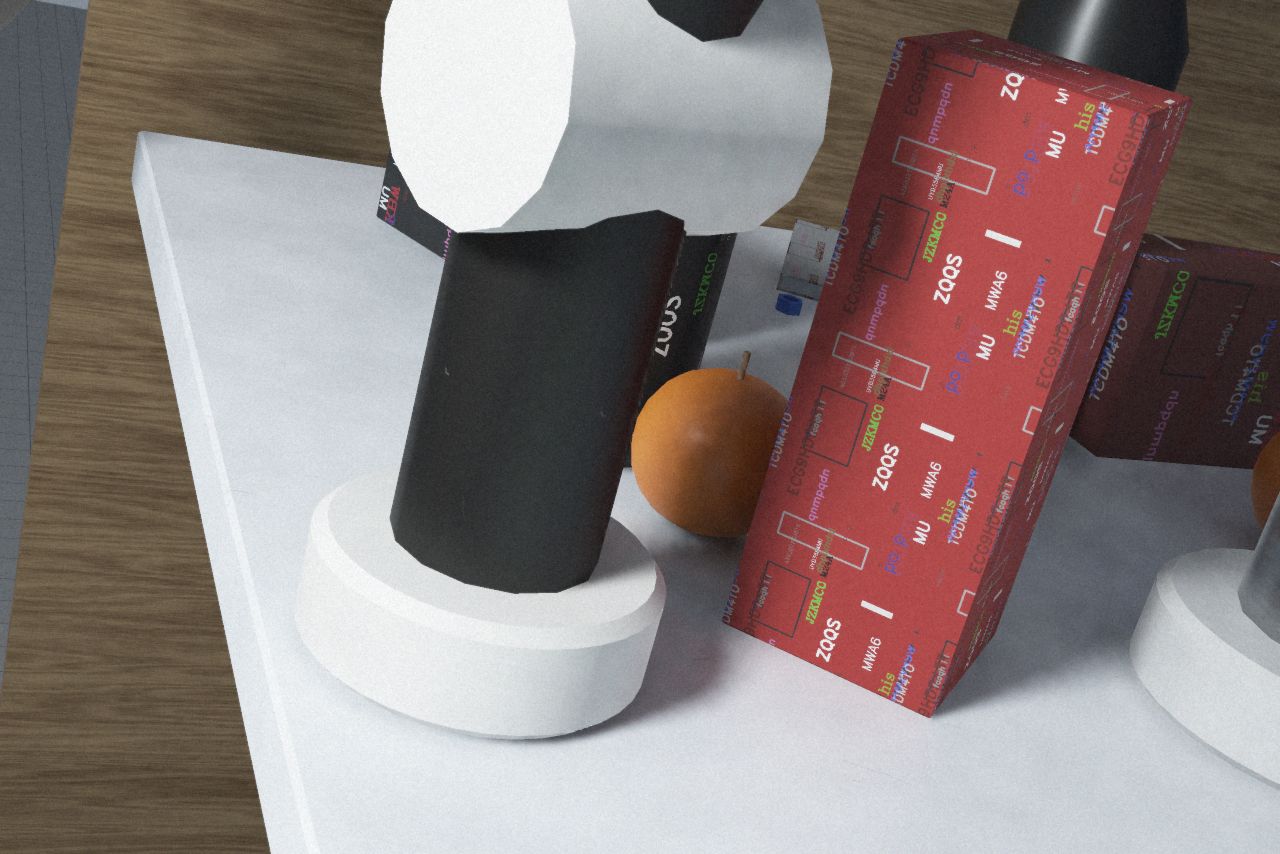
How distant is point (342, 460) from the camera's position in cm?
59.4

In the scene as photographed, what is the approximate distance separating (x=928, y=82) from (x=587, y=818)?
22.3 centimetres

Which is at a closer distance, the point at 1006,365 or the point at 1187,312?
the point at 1006,365

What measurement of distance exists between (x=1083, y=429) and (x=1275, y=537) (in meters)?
0.245

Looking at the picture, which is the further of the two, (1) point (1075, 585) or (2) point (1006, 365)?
(1) point (1075, 585)

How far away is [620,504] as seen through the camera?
0.618 meters

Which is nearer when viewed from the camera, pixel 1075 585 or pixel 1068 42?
pixel 1075 585

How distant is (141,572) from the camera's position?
54.35 inches

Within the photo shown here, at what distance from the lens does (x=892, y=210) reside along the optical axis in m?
0.496

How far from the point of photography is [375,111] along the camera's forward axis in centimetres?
127.9

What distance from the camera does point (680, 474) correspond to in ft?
1.912

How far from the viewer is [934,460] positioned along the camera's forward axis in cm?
50.8

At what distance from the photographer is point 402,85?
17.06 inches

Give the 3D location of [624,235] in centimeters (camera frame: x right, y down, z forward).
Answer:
(-0.4, -4.8, 42.7)

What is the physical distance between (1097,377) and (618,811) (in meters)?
0.439

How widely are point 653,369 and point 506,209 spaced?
0.750 ft

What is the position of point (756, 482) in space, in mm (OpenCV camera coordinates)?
(40, 19, 582)
